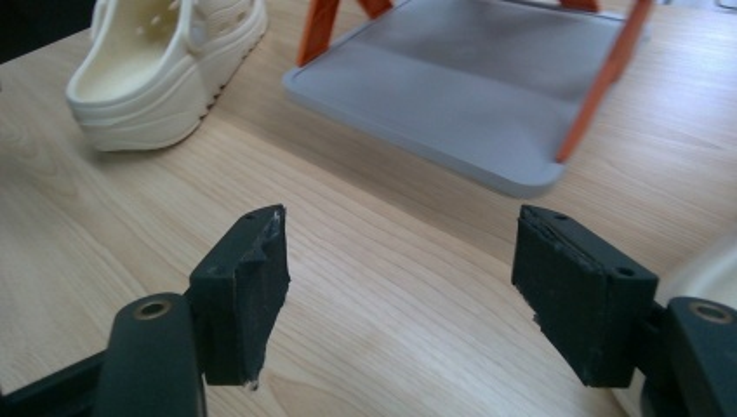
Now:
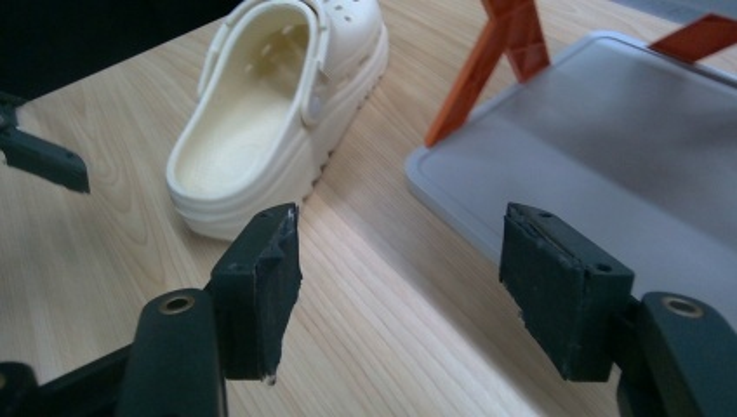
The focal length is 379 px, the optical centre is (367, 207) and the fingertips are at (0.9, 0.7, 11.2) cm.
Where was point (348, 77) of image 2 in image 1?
[228, 27]
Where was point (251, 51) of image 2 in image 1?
[137, 13]
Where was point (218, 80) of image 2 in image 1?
[108, 27]
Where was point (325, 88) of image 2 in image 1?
[204, 24]
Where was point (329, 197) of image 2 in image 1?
[222, 115]
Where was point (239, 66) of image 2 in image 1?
[127, 26]
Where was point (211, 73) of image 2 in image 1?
[101, 21]
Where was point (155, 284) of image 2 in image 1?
[68, 197]
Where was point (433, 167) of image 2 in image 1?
[307, 80]
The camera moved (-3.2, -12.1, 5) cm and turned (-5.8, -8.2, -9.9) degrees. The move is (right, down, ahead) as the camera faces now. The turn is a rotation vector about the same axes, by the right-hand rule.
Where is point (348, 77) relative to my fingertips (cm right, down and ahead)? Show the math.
Same point in image 1: (228, 27)
Lens distortion: small
With the camera's turn undone = (228, 27) rotated by (5.8, 8.2, 9.9) degrees = (317, -32)
Parallax in y = -32 − 77 = -109 px
Pixels from centre = -32 − 207 = -239 px
Depth = (focal length × move down − pixels from centre × move ahead) / parallax = (379 × (-12.1) − (-239) × 5) / (-109) = (-4585.9 − (-1195)) / (-109) = -3390.9 / (-109) = 31.1 cm
Right of the camera = (x − centre x) × depth / focal length = (348 − 367) × 31.1 / 379 = -1.6 cm
Down from the camera = (y − centre y) × depth / focal length = (77 − 207) × 31.1 / 379 = -10.7 cm
From the fingertips = (right, down, depth) − fingertips = (-1.6, -10.7, 31.1) − (0.9, 0.7, 11.2) = (-2.5, -11.4, 19.9) cm
Is that point where the fingertips would close? no
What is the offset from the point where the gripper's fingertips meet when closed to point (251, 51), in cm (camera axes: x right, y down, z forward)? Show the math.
Same point in image 1: (137, 13)
Lens distortion: small
With the camera's turn undone = (137, 13) rotated by (5.8, 8.2, 9.9) degrees = (233, -55)
Parallax in y = -55 − 51 = -106 px
Pixels from centre = -55 − 207 = -262 px
Depth = (focal length × move down − pixels from centre × move ahead) / parallax = (379 × (-12.1) − (-262) × 5) / (-106) = (-4585.9 − (-1310)) / (-106) = -3275.9 / (-106) = 30.9 cm
Right of the camera ≈ -9.6 cm
Down from the camera ≈ -12.9 cm
From the fingertips = (right, down, depth) − fingertips = (-9.6, -12.9, 30.9) − (0.9, 0.7, 11.2) = (-10.5, -13.6, 19.7) cm
Is that point where the fingertips would close? no
